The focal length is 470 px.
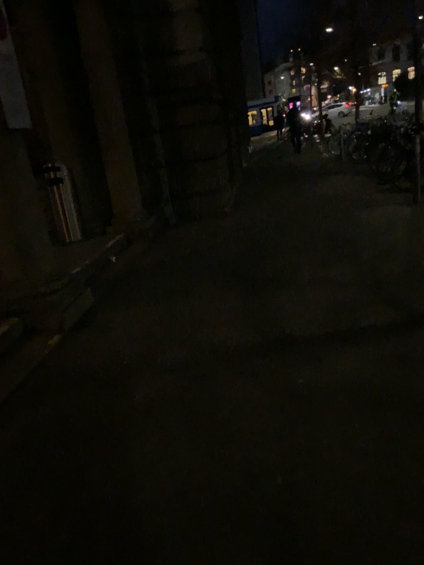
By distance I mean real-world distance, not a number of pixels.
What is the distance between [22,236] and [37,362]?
102 centimetres

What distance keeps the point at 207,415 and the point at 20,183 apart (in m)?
2.29

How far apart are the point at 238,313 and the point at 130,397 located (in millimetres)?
1239

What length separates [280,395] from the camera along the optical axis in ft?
8.32

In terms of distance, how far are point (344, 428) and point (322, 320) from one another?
1.23 m

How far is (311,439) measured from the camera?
7.09 ft

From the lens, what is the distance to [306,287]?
4000mm

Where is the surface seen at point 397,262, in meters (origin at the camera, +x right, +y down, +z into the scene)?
(1.70, -0.12, 4.25)

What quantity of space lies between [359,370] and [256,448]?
86cm

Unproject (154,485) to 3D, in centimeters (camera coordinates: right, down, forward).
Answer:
(-24, 89, 199)

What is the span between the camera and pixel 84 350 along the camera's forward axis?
334 centimetres

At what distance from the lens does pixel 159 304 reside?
4.02 m

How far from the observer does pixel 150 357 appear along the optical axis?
3121mm

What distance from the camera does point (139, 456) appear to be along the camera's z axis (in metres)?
2.18

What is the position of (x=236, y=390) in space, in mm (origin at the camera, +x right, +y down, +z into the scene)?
(142, 642, 2623)

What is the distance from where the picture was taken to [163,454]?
218 centimetres

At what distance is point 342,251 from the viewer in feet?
15.8
